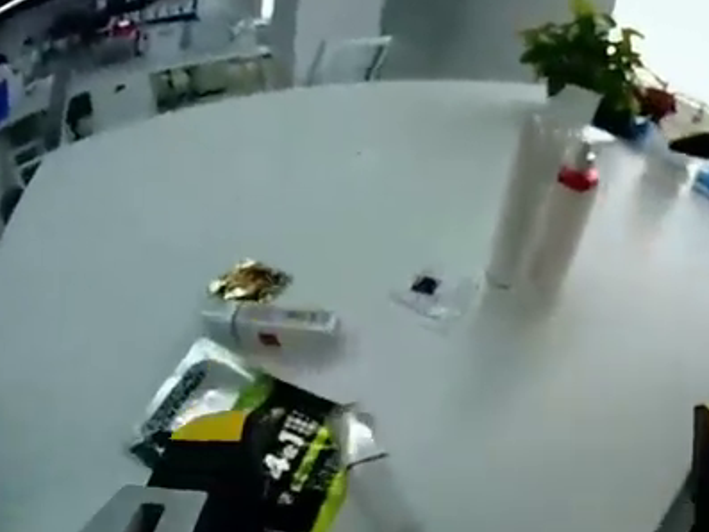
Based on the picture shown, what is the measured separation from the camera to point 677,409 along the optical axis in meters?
0.21

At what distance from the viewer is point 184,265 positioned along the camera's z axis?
15.27 inches

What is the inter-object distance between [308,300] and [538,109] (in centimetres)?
106.6

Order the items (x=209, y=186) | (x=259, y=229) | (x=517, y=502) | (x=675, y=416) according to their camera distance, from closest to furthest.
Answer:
1. (x=517, y=502)
2. (x=675, y=416)
3. (x=259, y=229)
4. (x=209, y=186)

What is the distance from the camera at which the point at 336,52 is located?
1.08 meters

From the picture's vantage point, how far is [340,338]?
1.021 feet

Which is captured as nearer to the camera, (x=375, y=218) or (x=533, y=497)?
(x=533, y=497)

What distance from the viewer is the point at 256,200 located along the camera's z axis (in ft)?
1.63

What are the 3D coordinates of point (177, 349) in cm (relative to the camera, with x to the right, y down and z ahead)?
(-15.8, 7.0, 29.8)

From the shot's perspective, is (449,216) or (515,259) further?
(449,216)

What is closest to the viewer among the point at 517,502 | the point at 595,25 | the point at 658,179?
the point at 517,502

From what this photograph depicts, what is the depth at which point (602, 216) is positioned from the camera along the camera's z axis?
475 mm

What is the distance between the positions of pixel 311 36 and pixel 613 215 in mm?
2593

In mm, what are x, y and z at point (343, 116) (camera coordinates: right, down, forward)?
(-37, -331, 814)

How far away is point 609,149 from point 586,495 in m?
0.89

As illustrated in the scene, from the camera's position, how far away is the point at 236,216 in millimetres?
463

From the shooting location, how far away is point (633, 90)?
0.72 meters

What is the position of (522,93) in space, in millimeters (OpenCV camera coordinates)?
(606, -664, 1231)

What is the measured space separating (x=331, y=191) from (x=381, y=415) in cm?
33.8

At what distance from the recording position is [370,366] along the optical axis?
0.941 feet

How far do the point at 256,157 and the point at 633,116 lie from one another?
1012 millimetres

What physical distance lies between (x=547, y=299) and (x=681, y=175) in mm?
566

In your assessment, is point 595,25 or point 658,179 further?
point 595,25
